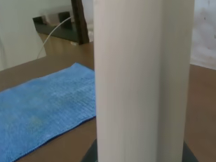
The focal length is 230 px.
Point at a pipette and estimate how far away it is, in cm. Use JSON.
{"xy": [141, 69], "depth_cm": 5.4}
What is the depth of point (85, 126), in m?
0.406
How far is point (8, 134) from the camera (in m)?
0.411
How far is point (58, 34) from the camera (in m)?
1.267
